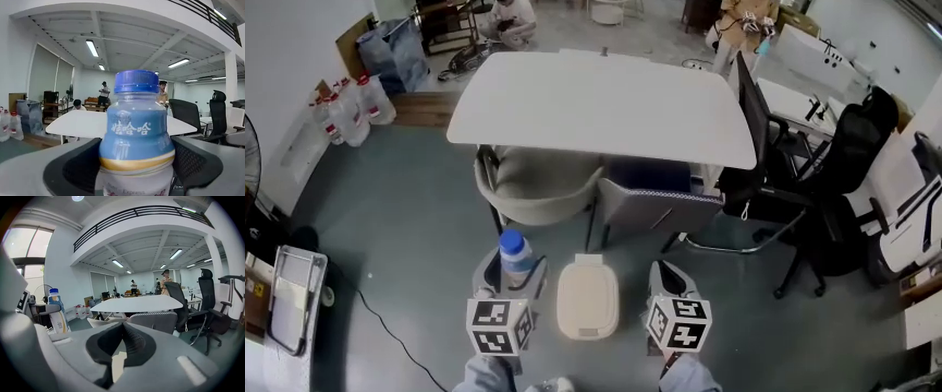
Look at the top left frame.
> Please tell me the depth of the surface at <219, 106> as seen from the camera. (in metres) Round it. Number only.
1.02
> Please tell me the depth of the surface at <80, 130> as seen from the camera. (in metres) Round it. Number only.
0.61
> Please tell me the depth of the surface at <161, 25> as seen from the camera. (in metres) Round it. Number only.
1.77
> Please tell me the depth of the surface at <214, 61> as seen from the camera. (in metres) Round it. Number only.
2.43
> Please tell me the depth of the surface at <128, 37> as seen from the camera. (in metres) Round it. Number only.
2.56
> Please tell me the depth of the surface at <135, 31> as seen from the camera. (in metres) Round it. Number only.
2.22
